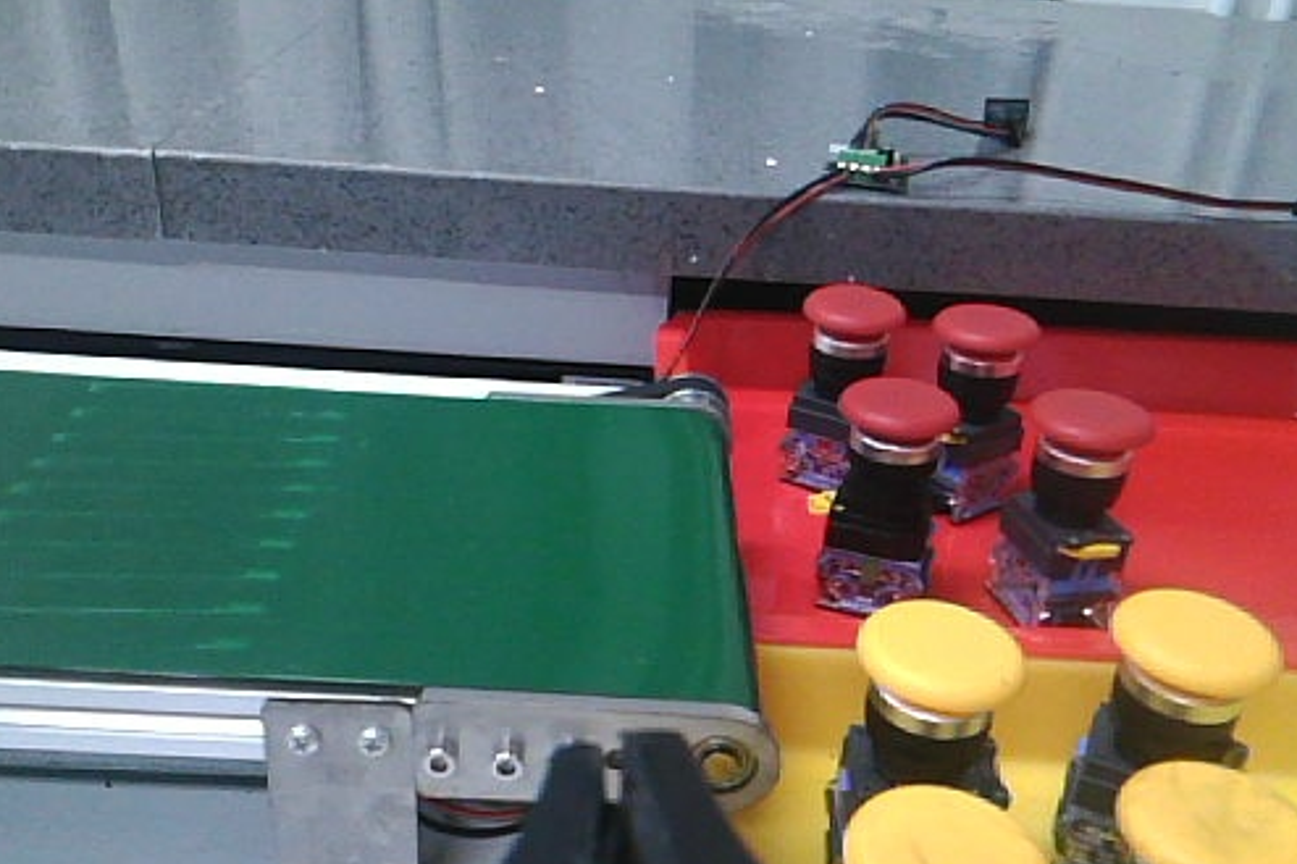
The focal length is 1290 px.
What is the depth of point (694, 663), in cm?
30.0
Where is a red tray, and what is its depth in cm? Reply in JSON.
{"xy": [1290, 492], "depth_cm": 53.5}
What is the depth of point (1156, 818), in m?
0.255
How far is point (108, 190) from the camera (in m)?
0.549
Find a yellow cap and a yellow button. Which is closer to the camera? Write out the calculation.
Yellow cap: pixel (1203, 825), depth ≈ 25.3 cm
Yellow button: pixel (935, 655), depth ≈ 29.4 cm
Depths: 25.3 < 29.4
Answer: yellow cap
